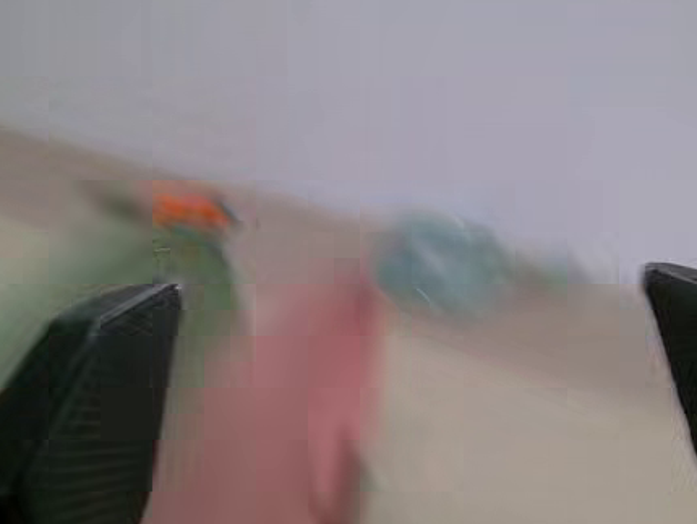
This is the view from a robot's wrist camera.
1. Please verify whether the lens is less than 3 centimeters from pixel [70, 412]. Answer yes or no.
no
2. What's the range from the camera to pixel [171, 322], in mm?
96
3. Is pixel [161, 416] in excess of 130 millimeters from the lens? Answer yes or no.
no
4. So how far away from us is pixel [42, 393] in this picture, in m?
0.064
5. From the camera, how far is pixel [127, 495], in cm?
7.6
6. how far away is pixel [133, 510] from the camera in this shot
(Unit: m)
0.078
